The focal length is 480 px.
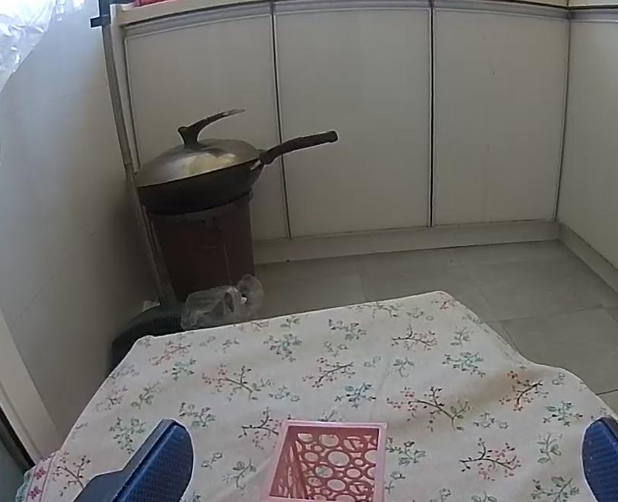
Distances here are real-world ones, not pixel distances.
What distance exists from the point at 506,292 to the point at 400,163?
449 millimetres

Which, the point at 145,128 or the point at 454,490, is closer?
the point at 454,490

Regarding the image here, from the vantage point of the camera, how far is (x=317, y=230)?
53.91 inches

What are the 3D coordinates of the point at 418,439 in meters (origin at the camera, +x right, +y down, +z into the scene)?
(0.102, 0.181, 0.428)

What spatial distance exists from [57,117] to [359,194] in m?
0.81

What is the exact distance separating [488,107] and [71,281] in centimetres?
110.5

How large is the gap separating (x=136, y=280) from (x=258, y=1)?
0.77 m

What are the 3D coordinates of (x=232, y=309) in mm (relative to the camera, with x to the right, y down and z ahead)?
(-146, 108, 897)

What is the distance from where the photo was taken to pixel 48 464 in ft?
1.44

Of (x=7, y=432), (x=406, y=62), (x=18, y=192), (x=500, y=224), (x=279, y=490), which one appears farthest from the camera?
(x=500, y=224)

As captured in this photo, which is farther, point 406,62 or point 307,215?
point 307,215

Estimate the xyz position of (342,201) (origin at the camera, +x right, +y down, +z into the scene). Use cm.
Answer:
(9.3, -13.9, 133.3)

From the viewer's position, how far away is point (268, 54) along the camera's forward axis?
1159 mm

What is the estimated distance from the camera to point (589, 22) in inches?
39.44

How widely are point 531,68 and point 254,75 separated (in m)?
0.75

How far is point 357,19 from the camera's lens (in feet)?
3.68

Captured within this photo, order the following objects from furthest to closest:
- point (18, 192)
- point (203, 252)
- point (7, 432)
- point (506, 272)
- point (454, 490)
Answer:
1. point (506, 272)
2. point (203, 252)
3. point (18, 192)
4. point (7, 432)
5. point (454, 490)

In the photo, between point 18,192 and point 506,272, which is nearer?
point 18,192

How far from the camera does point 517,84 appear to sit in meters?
1.18

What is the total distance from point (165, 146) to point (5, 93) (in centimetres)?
62.4

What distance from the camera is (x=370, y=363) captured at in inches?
21.10

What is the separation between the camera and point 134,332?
1.02 metres

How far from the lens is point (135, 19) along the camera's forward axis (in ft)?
3.60
